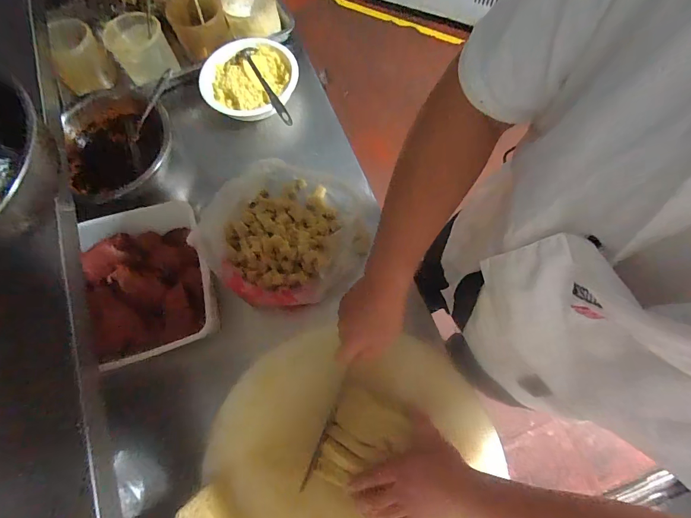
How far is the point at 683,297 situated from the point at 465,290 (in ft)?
0.897

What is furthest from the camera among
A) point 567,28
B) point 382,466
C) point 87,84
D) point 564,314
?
point 87,84

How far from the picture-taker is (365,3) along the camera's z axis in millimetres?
2071

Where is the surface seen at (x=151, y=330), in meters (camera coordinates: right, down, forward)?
(-0.361, 0.133, 0.673)

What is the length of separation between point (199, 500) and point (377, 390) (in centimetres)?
30.6

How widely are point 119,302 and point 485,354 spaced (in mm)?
635

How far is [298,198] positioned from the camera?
804mm

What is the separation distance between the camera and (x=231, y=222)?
0.731m

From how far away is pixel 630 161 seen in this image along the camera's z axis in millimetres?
226

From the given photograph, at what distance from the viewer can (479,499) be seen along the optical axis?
0.456 meters

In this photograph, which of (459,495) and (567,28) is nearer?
(567,28)

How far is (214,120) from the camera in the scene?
3.106 feet

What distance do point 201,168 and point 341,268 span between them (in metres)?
0.458

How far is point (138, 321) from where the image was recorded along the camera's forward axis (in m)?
0.665

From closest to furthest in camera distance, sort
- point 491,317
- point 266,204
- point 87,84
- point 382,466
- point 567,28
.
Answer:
point 567,28
point 491,317
point 382,466
point 266,204
point 87,84

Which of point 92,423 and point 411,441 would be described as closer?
point 411,441

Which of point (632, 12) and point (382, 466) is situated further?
point (382, 466)

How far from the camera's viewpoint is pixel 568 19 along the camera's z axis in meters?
0.260

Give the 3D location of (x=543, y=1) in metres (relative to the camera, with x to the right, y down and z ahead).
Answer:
(0.147, -0.191, 0.269)

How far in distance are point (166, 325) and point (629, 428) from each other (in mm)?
694

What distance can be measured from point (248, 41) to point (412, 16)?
1.546 m

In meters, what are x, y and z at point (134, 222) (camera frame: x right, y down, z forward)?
(-0.401, -0.069, 0.689)

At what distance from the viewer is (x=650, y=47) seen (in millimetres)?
205
